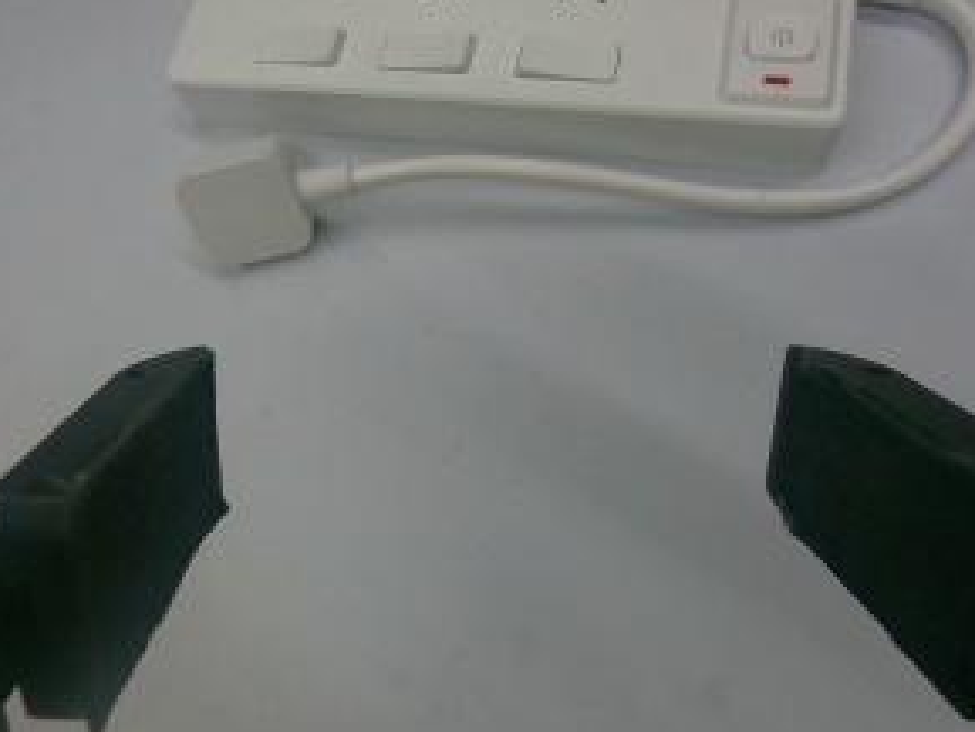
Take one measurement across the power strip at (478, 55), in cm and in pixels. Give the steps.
Physical size: about 20.9 cm
Endpoints: (173, 55), (848, 55)
Size in pixels = 848 - 173 = 675 px
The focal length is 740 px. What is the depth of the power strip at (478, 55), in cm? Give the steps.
Distance from the camera = focal length * physical size / size in pixels = 740 * 20.9 / 675 = 22.9 cm
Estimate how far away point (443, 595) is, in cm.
19.6
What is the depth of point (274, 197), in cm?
22.1
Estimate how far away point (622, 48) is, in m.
0.21
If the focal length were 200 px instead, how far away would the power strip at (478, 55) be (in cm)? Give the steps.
Distance from the camera = focal length * physical size / size in pixels = 200 * 20.9 / 675 = 6.2 cm
